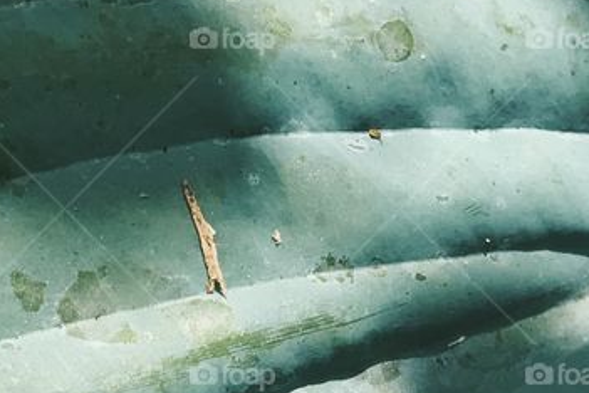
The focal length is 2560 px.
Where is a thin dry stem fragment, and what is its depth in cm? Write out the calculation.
Location: (205, 244)
Endpoints: (187, 182), (224, 296)
Size in pixels = sqrt((224 - 187)**2 + (296 - 182)**2) = 120 px
Real size ~ 1.6 cm
Distance = focal length * real size / size in pixels = 2560 * 1.6 / 120 = 34.1 cm
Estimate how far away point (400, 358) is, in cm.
35.2
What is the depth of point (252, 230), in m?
0.345
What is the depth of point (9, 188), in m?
0.337
